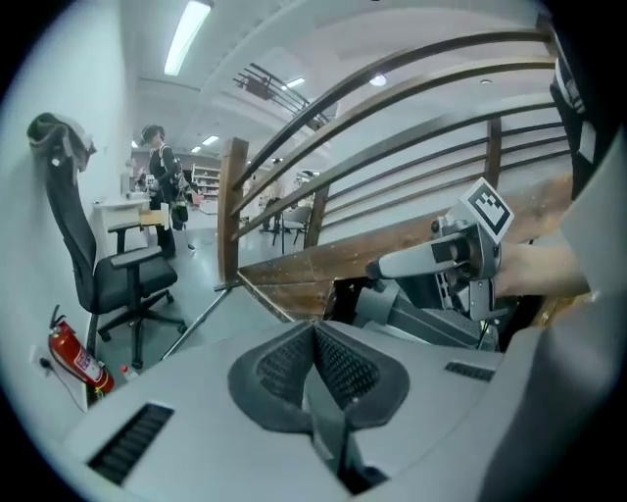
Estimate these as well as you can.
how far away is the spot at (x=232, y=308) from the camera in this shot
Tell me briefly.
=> Estimated at 1.12 m.
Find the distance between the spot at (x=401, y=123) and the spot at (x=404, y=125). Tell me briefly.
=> I get 0.05 m.
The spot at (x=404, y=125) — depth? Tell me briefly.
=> Looks like 1.32 m.
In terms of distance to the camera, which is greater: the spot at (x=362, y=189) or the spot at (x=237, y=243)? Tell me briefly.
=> The spot at (x=362, y=189) is the farther one.
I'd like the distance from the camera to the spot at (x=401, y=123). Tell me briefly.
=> Roughly 1.33 m from the viewpoint.
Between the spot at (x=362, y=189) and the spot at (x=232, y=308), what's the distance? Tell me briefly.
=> Looks like 1.96 m.
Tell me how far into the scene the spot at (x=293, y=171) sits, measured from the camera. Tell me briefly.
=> It's 4.24 m away.
